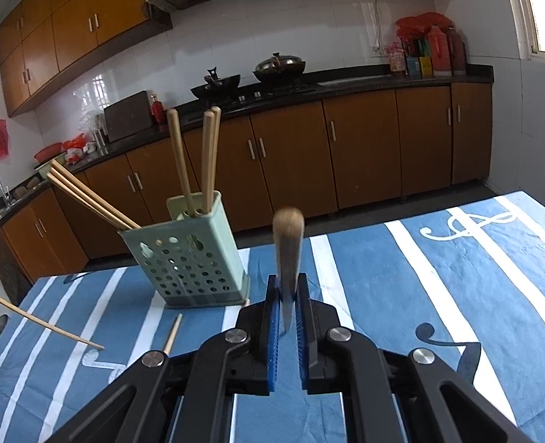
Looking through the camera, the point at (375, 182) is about 1.478 m away.
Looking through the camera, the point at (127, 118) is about 1.724 m away.
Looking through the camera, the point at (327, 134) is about 1.336 m away.
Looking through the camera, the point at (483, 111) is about 1.196 m away.
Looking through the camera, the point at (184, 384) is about 0.063 m away.
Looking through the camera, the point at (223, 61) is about 1.617 m away.
